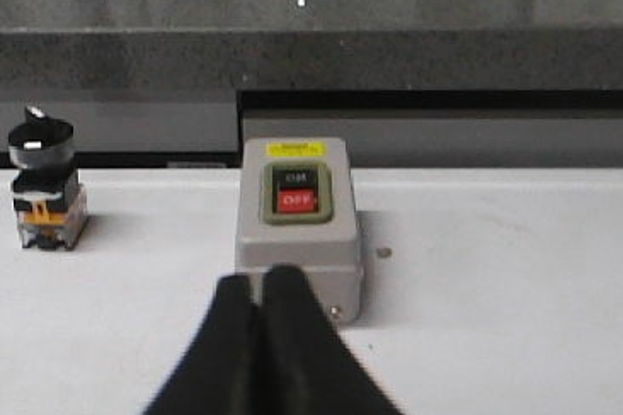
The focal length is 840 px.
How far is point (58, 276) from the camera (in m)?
0.44
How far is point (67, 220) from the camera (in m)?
0.46
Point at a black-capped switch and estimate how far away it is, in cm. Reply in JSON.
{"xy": [41, 203], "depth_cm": 44.8}
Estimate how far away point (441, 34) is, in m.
0.48
